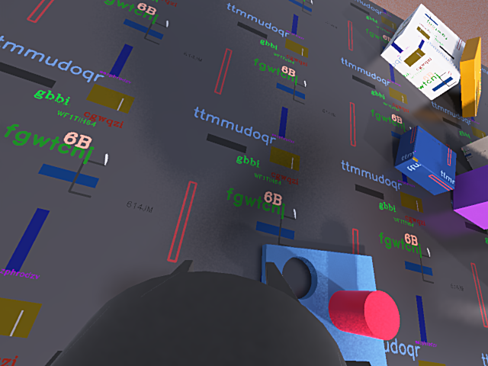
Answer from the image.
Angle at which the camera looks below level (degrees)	61
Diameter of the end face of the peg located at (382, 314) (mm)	30
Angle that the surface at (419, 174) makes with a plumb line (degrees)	0
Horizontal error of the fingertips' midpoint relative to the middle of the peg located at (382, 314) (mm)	117
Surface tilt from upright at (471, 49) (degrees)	33
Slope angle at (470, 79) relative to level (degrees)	90
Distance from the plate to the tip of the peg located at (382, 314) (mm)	38
